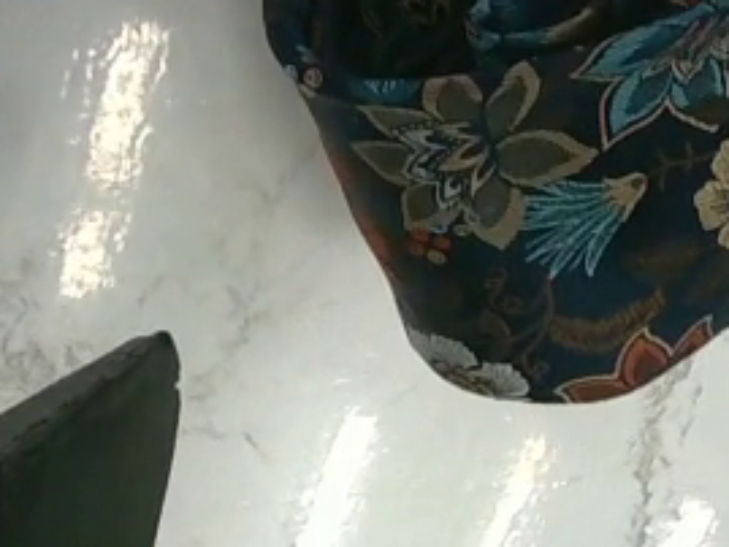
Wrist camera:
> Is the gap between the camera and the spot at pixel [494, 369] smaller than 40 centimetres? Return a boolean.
True
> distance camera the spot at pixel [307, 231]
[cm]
20.8 centimetres
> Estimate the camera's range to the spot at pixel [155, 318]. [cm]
20.3 centimetres
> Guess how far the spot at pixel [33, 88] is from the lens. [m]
0.171 metres
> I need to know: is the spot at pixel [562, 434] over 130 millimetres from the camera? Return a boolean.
True
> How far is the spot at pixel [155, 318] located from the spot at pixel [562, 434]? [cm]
12.1 centimetres
